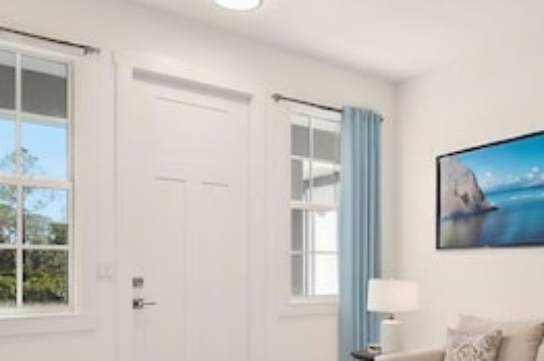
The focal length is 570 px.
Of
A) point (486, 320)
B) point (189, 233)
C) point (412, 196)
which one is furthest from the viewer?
point (412, 196)

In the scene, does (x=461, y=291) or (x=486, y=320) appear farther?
(x=461, y=291)

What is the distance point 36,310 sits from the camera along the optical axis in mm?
3582

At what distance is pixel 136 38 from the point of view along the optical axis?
13.2 feet

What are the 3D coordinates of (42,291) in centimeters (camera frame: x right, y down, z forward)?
(-133, 69, 363)

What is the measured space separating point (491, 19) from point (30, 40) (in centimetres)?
284

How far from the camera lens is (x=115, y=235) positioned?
3756 mm

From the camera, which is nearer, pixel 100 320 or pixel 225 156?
pixel 100 320

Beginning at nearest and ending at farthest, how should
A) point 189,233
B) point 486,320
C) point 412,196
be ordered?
point 486,320 → point 189,233 → point 412,196

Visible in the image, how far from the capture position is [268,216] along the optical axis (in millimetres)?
4343

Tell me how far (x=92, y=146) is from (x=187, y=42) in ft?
3.24

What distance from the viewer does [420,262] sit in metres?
4.68

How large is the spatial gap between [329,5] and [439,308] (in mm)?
2418

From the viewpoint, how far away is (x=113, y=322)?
145 inches

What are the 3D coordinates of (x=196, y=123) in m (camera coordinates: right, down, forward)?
(-0.48, -0.37, 4.25)

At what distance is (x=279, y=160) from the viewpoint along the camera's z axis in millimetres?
4454

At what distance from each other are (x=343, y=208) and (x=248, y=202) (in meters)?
0.80

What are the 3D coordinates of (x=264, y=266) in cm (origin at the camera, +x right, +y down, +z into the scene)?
(-3, 66, 427)

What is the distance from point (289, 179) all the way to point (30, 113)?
1733 millimetres

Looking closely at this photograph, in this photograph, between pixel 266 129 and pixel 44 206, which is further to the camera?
pixel 266 129

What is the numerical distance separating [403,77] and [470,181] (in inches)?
48.8

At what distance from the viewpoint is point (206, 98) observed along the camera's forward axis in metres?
4.32

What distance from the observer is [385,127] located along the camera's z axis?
5076 mm
